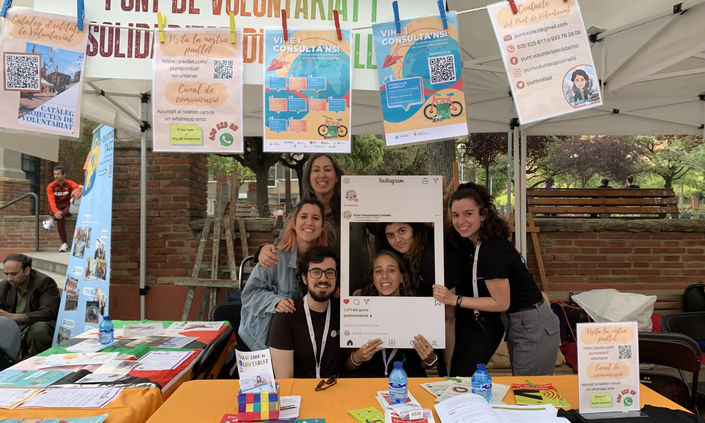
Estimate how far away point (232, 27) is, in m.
2.117
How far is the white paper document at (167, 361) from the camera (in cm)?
228.3
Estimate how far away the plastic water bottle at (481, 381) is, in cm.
170.5
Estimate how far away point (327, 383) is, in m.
1.857
